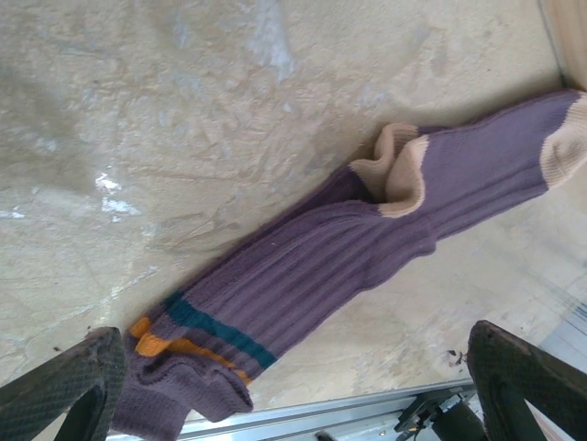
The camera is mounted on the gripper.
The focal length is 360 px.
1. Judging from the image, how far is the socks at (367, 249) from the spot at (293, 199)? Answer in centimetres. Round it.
Best guess: 6 cm.
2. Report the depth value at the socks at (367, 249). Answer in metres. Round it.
Somewhere near 0.20 m.
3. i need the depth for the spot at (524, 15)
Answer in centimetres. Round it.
It's about 17 cm away.
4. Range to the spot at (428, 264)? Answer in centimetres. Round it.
I'd say 26 cm.
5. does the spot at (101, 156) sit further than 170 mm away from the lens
No.
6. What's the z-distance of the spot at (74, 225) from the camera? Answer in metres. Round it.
About 0.12 m from the camera.
